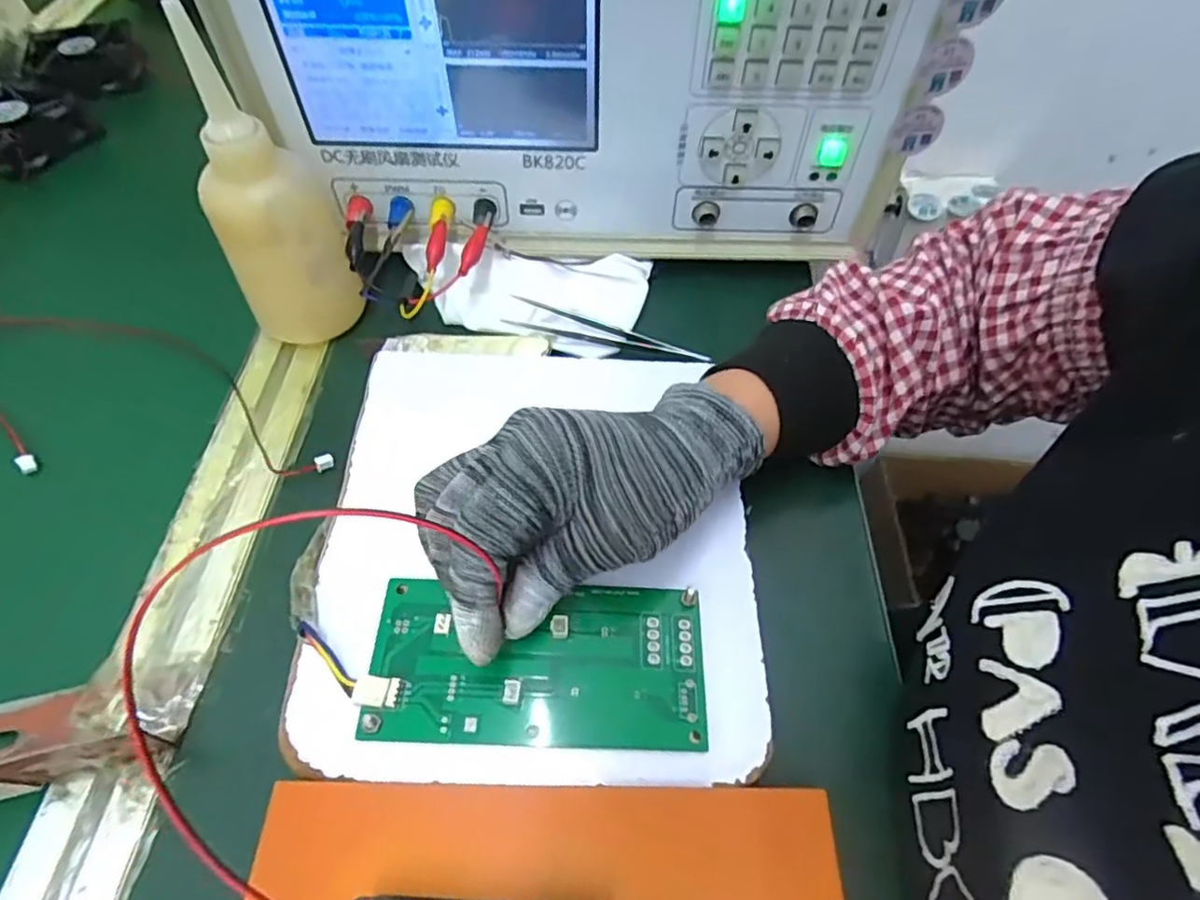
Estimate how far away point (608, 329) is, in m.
0.369
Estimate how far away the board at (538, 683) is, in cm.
26.0
